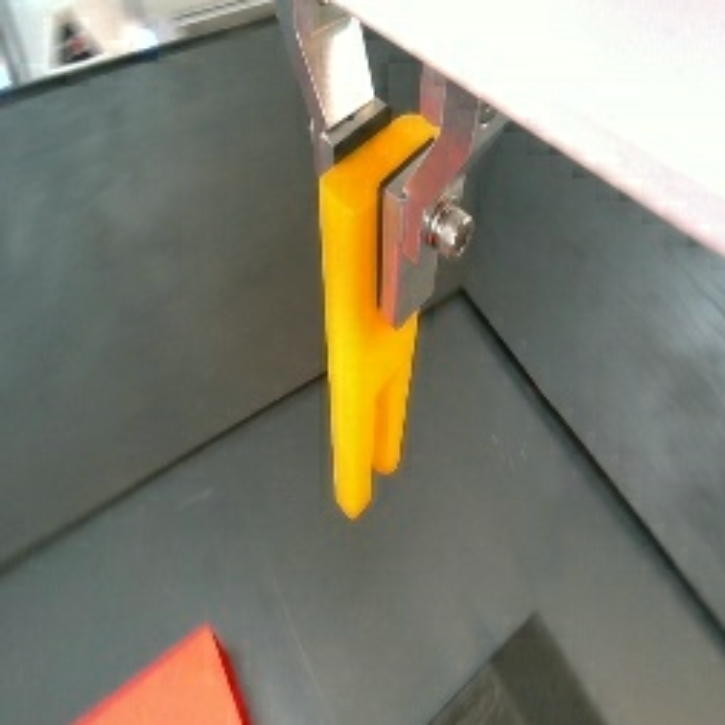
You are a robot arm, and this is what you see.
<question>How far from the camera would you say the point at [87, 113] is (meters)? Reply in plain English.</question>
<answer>The point at [87, 113] sits 0.292 m from the camera.</answer>
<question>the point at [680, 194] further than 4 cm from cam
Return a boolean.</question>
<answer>True</answer>
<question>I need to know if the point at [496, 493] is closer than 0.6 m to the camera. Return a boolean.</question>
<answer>True</answer>
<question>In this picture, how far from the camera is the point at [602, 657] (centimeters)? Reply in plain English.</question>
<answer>The distance from the camera to the point at [602, 657] is 30.3 cm.</answer>
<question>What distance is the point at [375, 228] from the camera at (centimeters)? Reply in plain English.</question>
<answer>The point at [375, 228] appears at a camera distance of 12.9 cm.</answer>
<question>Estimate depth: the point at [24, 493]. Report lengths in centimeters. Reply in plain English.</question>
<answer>The range from the camera to the point at [24, 493] is 29.9 cm.</answer>
